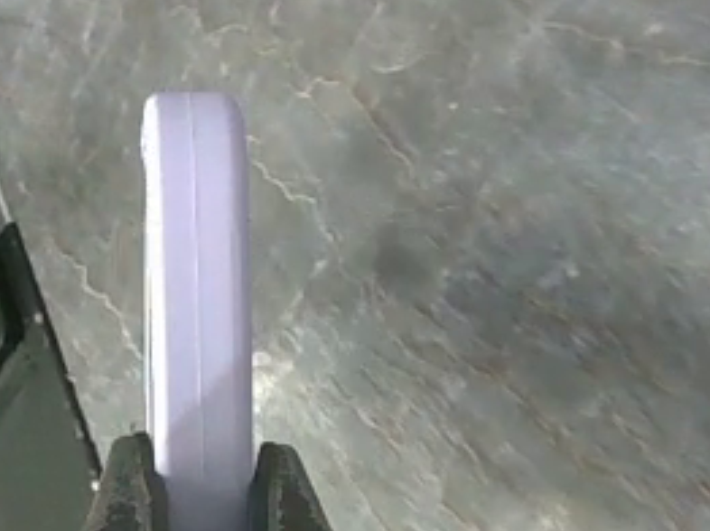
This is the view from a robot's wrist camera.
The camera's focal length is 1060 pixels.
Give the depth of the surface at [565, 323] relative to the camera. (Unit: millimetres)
254 mm.
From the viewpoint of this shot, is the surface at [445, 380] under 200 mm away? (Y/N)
N.
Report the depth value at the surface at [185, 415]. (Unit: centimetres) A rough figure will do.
12 cm.
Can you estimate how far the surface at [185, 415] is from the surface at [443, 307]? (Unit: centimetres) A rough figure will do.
16 cm.
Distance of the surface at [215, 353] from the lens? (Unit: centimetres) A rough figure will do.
12 cm.
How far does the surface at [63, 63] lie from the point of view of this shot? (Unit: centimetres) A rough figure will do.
41 cm.
